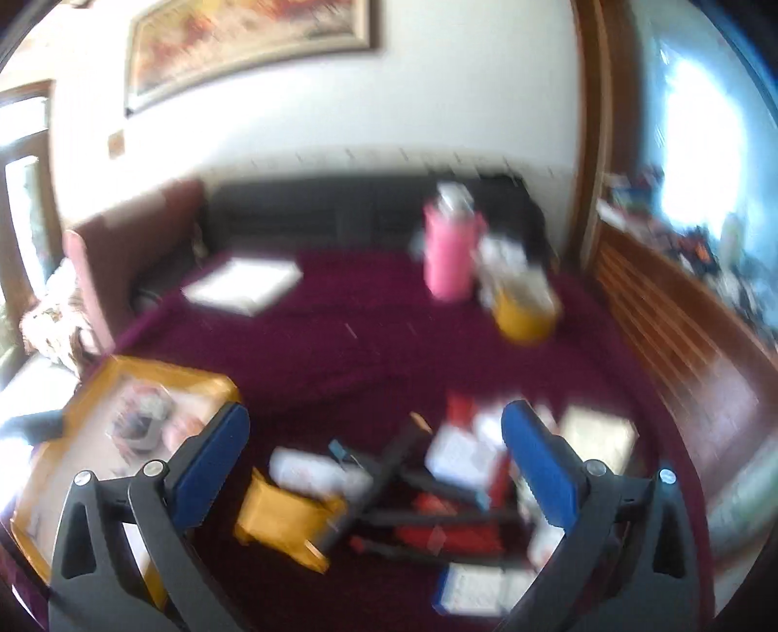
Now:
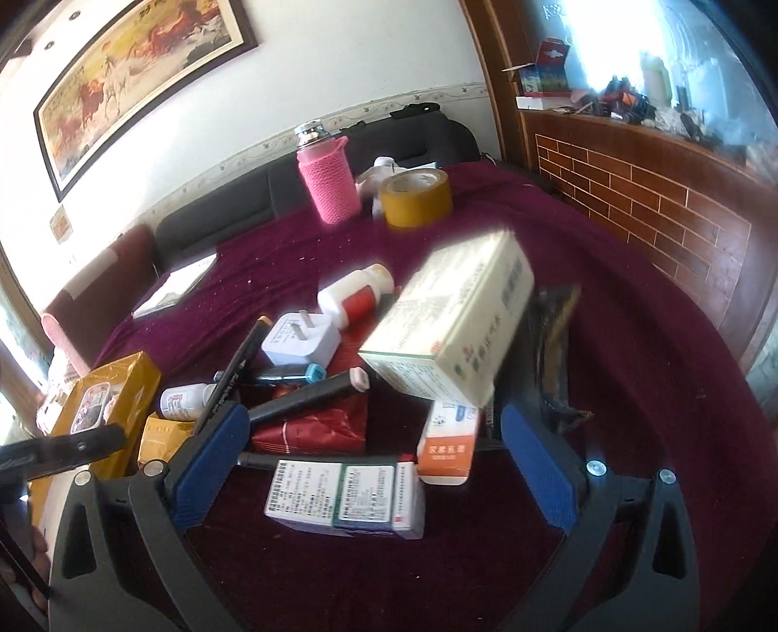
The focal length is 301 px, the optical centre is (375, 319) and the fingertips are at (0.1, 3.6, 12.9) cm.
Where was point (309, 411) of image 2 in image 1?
[470, 527]
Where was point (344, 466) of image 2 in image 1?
[505, 576]
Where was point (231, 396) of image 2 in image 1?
[385, 493]
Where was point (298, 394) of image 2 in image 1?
[469, 514]
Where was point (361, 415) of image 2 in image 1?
[502, 532]
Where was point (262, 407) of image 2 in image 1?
[432, 516]
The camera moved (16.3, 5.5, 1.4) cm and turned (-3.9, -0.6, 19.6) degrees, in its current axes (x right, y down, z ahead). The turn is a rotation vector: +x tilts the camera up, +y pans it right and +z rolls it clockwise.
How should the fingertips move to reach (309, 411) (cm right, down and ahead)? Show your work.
In image 1: (470, 527)
Lens distortion: too large to triangulate
Depth: about 17.4 cm
Right of the camera: about -4.0 cm
Down from the camera: about 5.5 cm
From the fingertips = (right, down, depth) - fingertips = (-4.0, 5.5, 17.4) - (0.1, 3.6, 12.9) = (-4.1, 1.9, 4.5) cm
Between the fingers? no
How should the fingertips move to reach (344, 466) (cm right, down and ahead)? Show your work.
In image 1: (505, 576)
Lens distortion: too large to triangulate
Depth: about 13.3 cm
Right of the camera: about -1.5 cm
Down from the camera: about 7.1 cm
From the fingertips = (right, down, depth) - fingertips = (-1.5, 7.1, 13.3) - (0.1, 3.6, 12.9) = (-1.6, 3.5, 0.4) cm
Between the fingers? no
